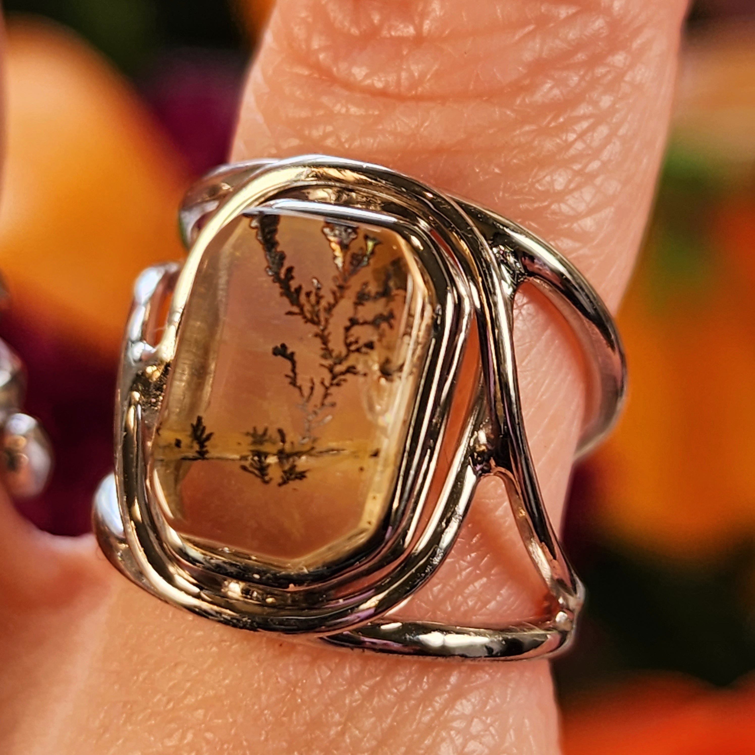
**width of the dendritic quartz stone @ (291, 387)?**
1.0 centimetres

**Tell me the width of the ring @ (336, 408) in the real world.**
2.0 centimetres

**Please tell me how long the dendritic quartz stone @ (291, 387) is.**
1.4 centimetres

